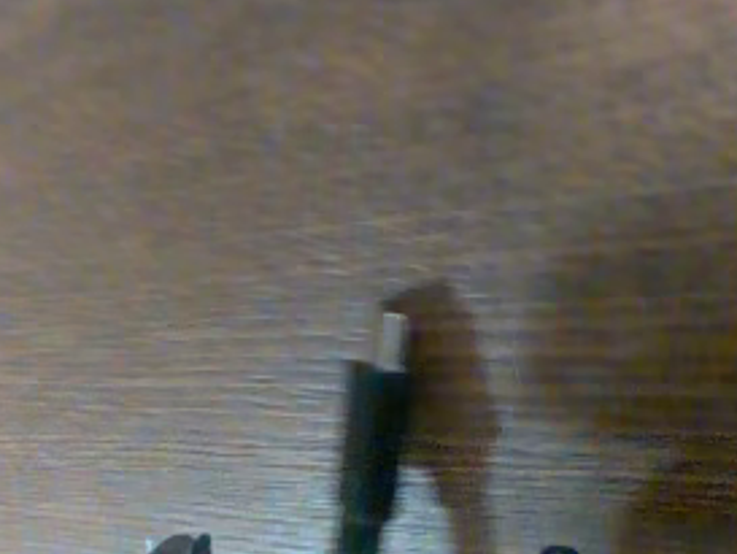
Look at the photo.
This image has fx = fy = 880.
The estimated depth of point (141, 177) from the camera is 5.6 in.
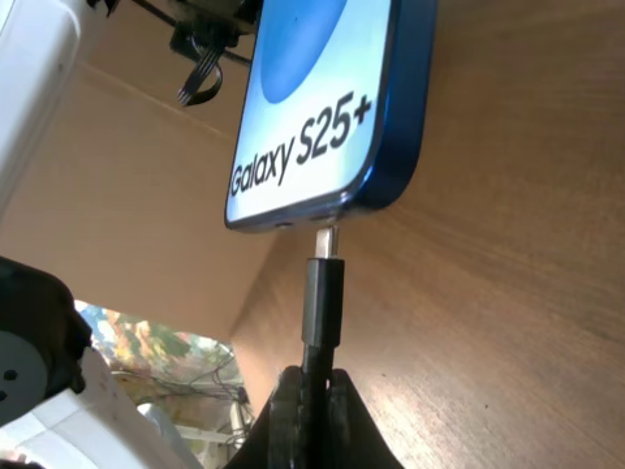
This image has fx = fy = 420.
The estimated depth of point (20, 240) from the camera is 30.4 in.
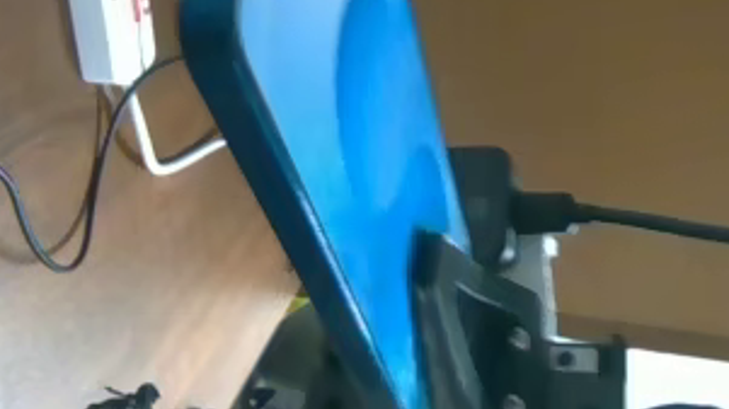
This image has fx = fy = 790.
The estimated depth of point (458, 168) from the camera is 11.3 in.
